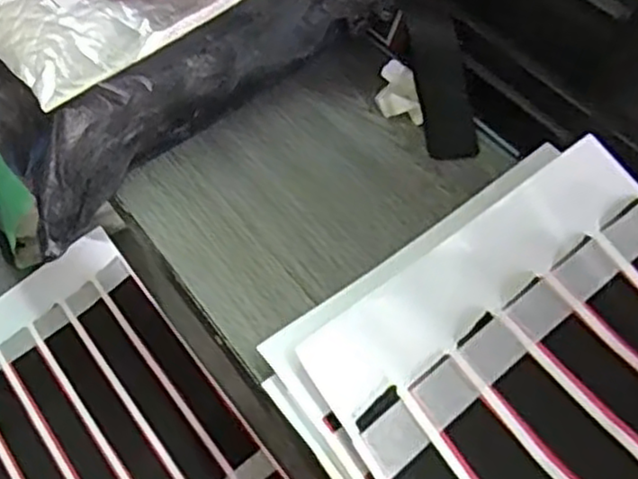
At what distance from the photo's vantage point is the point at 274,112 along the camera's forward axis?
0.415 meters

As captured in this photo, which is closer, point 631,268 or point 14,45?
point 14,45

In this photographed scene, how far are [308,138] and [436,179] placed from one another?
0.244ft

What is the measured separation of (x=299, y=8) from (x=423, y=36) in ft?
0.293

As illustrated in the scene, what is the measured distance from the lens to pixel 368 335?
32.3 cm

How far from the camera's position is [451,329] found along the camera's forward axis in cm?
34.7

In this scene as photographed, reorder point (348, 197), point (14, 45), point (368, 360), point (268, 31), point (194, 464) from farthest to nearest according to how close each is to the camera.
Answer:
point (194, 464), point (348, 197), point (268, 31), point (368, 360), point (14, 45)

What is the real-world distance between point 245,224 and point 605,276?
0.173 meters

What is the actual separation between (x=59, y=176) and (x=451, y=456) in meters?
0.200

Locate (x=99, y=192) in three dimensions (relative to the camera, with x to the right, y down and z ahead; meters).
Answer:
(-0.111, -0.023, 0.342)

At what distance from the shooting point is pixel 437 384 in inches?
13.00

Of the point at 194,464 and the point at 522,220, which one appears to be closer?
the point at 522,220

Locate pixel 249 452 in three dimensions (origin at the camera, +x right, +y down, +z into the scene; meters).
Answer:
(-0.061, 0.168, 0.601)

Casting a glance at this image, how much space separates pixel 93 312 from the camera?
2.048 feet

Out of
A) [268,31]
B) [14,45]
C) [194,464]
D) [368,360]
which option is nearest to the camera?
[14,45]

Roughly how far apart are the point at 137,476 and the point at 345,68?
0.369 m

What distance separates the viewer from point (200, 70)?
0.337 m

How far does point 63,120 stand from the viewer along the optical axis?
290 mm

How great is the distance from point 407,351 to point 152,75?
0.545 ft

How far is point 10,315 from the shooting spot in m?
0.605

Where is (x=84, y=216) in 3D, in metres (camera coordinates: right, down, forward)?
(-0.113, -0.010, 0.324)

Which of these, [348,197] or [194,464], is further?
[194,464]

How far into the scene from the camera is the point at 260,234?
14.72 inches
